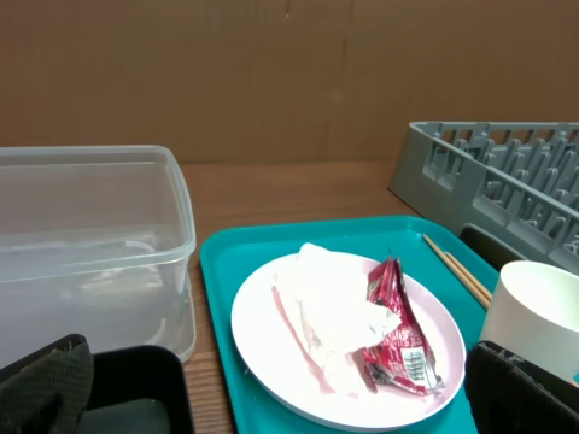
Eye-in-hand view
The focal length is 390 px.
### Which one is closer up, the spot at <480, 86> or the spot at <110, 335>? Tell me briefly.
Closer: the spot at <110, 335>

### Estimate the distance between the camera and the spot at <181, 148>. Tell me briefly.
The spot at <181, 148> sits about 23 inches away.

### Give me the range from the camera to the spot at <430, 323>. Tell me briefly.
It's 13 inches away.

